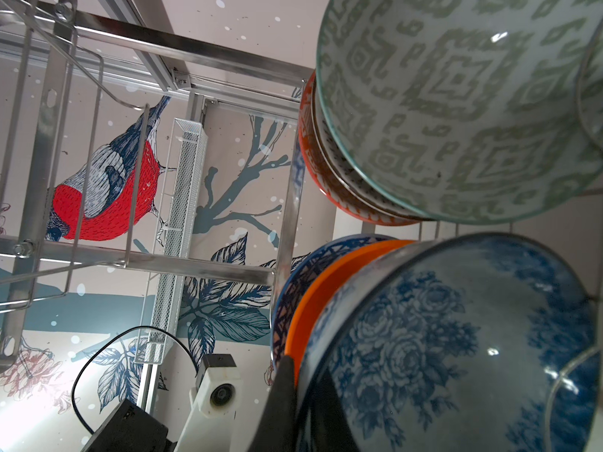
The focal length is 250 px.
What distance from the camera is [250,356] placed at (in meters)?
0.631

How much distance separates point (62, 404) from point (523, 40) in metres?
0.901

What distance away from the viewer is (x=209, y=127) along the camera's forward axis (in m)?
0.610

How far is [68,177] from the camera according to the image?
566mm

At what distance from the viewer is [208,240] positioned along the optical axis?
614 mm

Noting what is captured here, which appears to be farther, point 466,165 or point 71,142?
point 71,142

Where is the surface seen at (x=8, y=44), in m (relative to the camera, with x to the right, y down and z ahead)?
(-0.598, -0.348, 0.518)

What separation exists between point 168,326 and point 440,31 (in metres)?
0.596

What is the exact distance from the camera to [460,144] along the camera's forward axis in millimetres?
136

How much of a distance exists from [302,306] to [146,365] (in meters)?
0.601

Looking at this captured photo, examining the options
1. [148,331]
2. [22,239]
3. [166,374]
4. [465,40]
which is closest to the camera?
[465,40]

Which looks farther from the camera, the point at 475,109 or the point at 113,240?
the point at 113,240

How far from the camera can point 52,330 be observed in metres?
0.566

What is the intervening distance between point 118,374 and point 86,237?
0.299 m

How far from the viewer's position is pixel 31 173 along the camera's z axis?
178 mm

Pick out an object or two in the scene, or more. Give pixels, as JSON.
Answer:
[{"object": "orange bowl", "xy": [333, 281]}, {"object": "blue floral bowl", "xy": [452, 343]}]

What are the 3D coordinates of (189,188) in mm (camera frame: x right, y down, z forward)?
(-248, -78, 563)

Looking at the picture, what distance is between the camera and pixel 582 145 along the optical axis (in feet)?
0.318
